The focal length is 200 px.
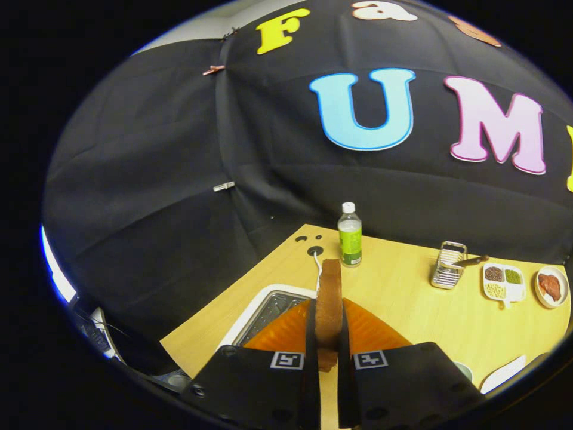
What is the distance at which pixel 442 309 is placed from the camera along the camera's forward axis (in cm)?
29.4

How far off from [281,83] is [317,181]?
49.2cm

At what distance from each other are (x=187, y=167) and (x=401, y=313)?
0.920 meters

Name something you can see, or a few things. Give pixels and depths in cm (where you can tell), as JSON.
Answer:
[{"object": "brown-handled utensil", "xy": [471, 261], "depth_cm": 26.4}, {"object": "round white plate", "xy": [551, 286]}, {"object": "small wire rack", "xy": [449, 265]}, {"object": "table", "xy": [413, 305], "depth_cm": 34.1}, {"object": "white divided dish", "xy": [503, 281]}, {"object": "thin white cord", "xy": [318, 269]}]

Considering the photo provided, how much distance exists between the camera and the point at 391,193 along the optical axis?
56.5cm

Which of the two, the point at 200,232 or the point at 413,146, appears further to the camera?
the point at 200,232

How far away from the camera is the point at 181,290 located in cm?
70.5

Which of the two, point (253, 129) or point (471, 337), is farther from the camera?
point (253, 129)

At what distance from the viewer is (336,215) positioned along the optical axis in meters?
0.751

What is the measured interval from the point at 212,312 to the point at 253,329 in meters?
0.310

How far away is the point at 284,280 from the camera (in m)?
0.552

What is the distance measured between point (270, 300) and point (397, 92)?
66.6 cm

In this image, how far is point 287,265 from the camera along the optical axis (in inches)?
24.27

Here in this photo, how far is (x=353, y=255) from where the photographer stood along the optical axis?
51.6cm

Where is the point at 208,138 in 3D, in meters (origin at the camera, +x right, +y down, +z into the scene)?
(-0.370, -0.388, 0.777)

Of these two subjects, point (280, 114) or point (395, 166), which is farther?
point (280, 114)

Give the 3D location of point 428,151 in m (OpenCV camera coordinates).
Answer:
(0.390, -0.217, 0.424)

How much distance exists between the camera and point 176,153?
67.6cm
